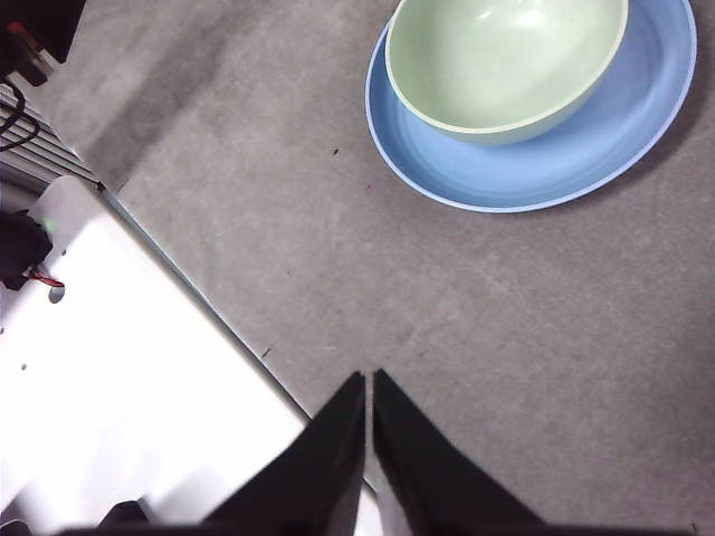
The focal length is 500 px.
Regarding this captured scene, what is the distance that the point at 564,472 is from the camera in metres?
0.275

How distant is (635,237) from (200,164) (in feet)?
1.096

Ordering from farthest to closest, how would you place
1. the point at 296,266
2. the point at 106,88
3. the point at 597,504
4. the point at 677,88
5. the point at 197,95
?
the point at 106,88, the point at 197,95, the point at 296,266, the point at 677,88, the point at 597,504

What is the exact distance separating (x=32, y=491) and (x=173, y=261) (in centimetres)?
21.7

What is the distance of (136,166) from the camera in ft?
1.503

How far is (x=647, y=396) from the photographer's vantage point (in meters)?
0.269

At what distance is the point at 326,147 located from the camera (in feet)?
1.275

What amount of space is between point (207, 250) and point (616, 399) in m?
0.305

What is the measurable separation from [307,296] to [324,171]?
98 mm

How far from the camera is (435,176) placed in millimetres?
339

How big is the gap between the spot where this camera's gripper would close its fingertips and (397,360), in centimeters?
20.5

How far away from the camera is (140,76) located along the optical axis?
48.7cm

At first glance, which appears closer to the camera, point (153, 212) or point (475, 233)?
point (475, 233)

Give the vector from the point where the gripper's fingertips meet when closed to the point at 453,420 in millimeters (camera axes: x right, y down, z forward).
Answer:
(51, 63, 180)

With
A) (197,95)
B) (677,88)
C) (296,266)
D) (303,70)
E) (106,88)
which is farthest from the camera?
(106,88)

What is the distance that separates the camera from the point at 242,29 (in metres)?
0.453

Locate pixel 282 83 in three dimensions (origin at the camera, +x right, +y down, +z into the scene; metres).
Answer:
(-0.070, -0.153, 0.421)

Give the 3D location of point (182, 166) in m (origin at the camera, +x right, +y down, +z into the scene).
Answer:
(-0.159, -0.086, 0.438)

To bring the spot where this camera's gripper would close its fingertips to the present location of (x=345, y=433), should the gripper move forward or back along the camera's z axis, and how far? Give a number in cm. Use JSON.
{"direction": "back", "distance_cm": 3.3}

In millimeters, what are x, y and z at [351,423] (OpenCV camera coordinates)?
(-3, 29, 94)

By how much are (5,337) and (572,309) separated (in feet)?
1.582

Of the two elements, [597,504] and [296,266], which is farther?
[296,266]

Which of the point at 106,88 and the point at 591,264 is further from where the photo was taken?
the point at 106,88

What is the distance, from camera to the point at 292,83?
1.367ft

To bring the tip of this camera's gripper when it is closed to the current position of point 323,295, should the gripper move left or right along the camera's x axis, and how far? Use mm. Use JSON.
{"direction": "left", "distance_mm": 32}

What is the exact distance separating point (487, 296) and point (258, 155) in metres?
0.218

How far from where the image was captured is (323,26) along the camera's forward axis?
42.0 centimetres
